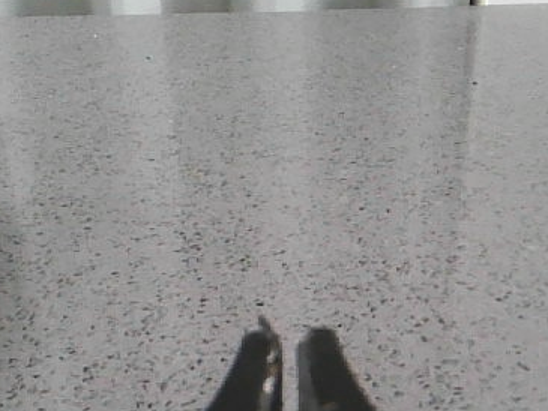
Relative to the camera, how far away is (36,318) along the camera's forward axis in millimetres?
261

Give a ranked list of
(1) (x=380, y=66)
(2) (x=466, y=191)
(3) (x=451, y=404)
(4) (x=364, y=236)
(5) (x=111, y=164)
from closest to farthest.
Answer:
1. (3) (x=451, y=404)
2. (4) (x=364, y=236)
3. (2) (x=466, y=191)
4. (5) (x=111, y=164)
5. (1) (x=380, y=66)

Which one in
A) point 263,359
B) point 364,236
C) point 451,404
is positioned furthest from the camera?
point 364,236

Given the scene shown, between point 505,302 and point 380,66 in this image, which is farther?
point 380,66

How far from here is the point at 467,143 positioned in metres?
0.383

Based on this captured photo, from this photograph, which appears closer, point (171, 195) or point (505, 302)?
point (505, 302)

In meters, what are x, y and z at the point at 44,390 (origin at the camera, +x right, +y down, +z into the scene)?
(-0.070, 0.057, 0.228)

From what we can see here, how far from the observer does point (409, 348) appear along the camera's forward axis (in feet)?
0.790

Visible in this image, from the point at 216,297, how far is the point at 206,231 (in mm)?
49

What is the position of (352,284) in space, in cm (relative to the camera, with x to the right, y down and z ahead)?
(2.9, 2.9, 27.3)

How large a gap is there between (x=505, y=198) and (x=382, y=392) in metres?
0.140

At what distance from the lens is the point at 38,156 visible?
0.381 metres

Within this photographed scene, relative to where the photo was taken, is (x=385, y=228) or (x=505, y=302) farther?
(x=385, y=228)

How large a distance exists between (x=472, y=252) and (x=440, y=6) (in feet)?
1.301

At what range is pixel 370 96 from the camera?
0.448 metres

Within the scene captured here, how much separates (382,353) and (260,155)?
161mm

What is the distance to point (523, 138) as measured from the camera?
387 millimetres

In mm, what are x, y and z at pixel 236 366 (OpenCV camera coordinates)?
(-5, 22, 99)

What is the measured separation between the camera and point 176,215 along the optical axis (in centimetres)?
32.3

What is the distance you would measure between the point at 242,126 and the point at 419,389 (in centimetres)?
22.1

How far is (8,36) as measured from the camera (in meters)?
0.587

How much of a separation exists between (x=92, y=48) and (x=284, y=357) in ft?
1.612

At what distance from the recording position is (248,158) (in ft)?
1.229
